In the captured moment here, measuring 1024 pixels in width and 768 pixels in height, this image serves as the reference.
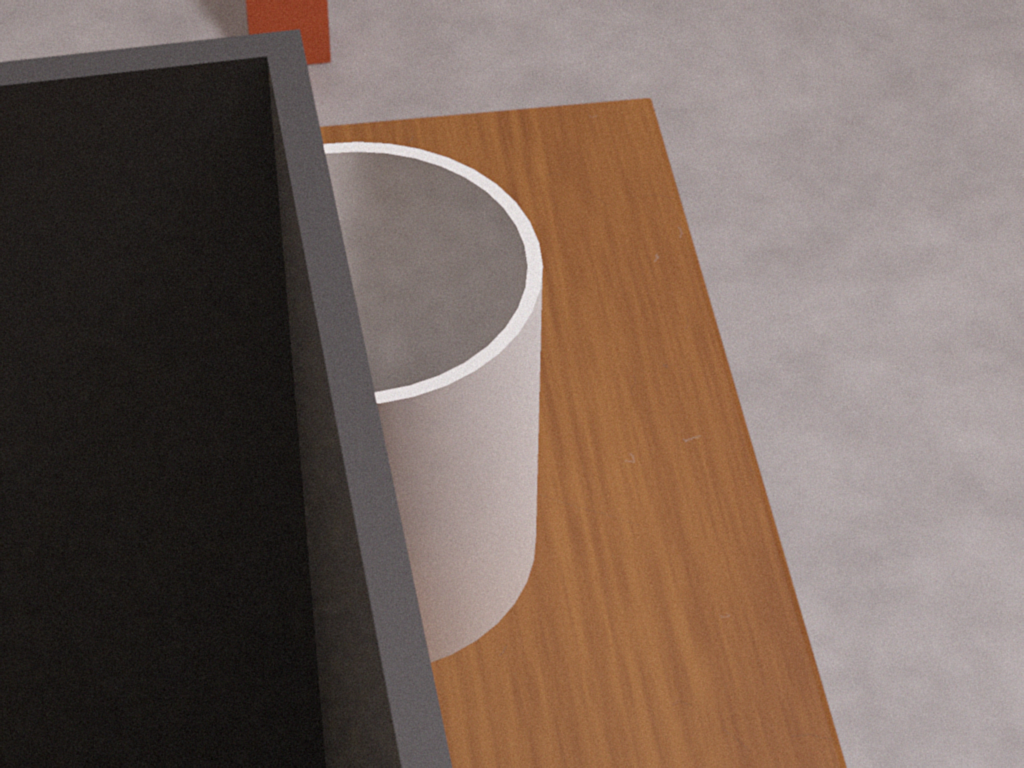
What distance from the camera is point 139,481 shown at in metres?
0.400

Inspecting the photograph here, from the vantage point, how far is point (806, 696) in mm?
536

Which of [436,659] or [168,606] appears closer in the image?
[168,606]

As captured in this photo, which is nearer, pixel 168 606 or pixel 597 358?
pixel 168 606

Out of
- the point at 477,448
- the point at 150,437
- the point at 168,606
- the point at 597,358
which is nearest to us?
the point at 150,437

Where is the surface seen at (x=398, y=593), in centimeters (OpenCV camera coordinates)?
(-1.3, 2.4, 27.3)

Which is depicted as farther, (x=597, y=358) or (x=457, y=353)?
(x=597, y=358)

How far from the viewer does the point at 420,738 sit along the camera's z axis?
259 millimetres

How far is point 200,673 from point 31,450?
0.227ft

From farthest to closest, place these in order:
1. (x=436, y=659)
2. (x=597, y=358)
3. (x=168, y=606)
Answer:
(x=597, y=358) → (x=436, y=659) → (x=168, y=606)

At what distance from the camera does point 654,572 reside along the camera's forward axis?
560mm

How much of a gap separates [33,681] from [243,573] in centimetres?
4.5

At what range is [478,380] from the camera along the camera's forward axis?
0.485 metres

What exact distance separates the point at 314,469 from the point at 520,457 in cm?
16.2

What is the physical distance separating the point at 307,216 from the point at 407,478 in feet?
0.594

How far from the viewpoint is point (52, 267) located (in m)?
0.362

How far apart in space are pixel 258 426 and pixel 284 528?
2.7cm

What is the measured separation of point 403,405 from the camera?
0.478 meters

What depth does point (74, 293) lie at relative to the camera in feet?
1.203

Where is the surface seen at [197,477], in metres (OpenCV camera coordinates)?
(-0.053, 0.016, 0.402)

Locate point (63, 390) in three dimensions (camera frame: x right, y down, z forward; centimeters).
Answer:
(-7.2, 0.1, 38.1)

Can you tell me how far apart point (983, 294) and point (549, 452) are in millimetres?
1129

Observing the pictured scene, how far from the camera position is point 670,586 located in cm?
55.7
